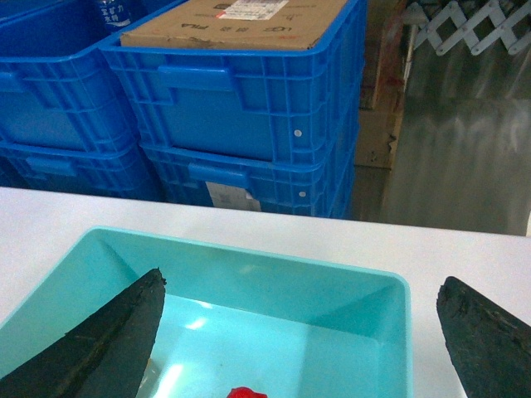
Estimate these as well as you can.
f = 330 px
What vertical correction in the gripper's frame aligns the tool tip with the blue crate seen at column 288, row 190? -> Down 6.4 inches.
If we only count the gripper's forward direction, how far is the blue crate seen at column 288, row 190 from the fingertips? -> ~14.9 inches.
